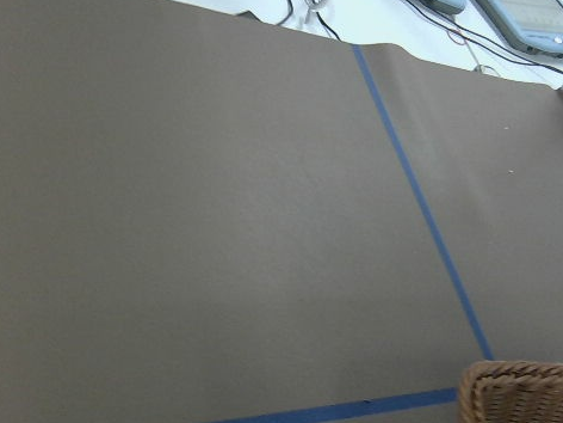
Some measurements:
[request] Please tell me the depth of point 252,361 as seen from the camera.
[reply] 14.7 in
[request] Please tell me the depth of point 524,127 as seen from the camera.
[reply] 28.2 in
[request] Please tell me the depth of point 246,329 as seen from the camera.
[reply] 15.1 in
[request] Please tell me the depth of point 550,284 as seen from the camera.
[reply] 21.9 in
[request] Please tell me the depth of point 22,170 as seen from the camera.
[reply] 14.9 in
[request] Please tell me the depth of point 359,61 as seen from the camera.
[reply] 25.0 in
